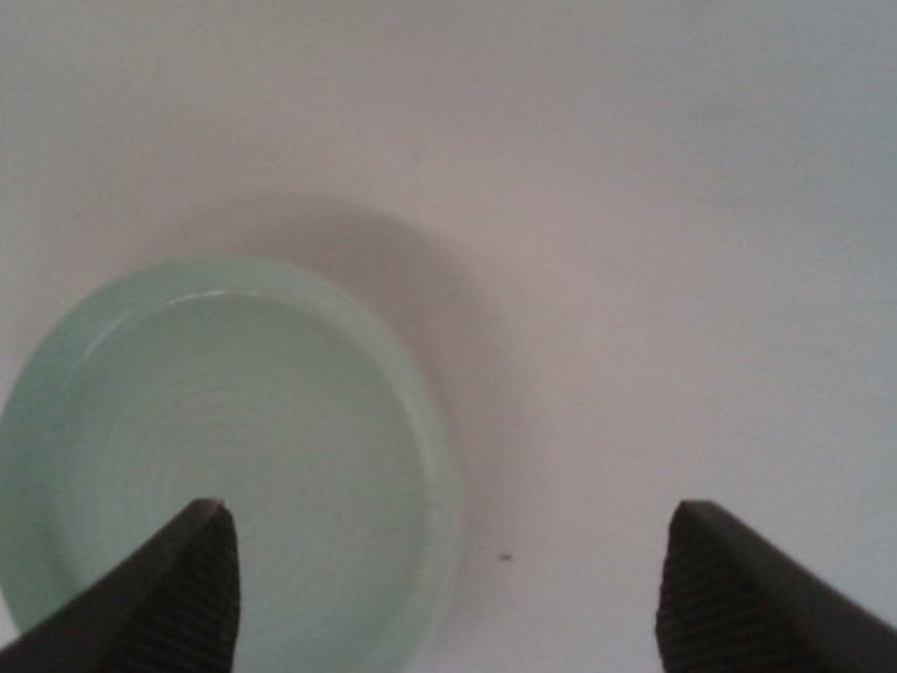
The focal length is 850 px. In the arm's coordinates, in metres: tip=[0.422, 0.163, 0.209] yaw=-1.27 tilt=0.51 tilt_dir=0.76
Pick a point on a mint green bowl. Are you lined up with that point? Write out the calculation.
Mint green bowl: at (221, 383)
Spot straight below the gripper: (551, 481)
Error right in the image ≈ -0.125 m
Error up in the image ≈ 0.036 m
Image right, in the arm's axes = (cos(yaw), sin(yaw)) = (cos(-1.27), sin(-1.27)) = (0.296, -0.955)
Image up, in the arm's axes = (-sin(yaw), cos(yaw)) = (0.955, 0.296)
Move = error right · image right + error up · image up = -0.125 · (0.296, -0.955) + 0.036 · (0.955, 0.296) = (-0.003, 0.130) m
New position = tip + move = (0.422, 0.163) + (-0.003, 0.130) = (0.419, 0.293) m
Distance to move = √((-0.003)² + 0.130²) = 0.130 m
Lined up (within 0.02 m)? 0.130 ≥ 0.02, so no
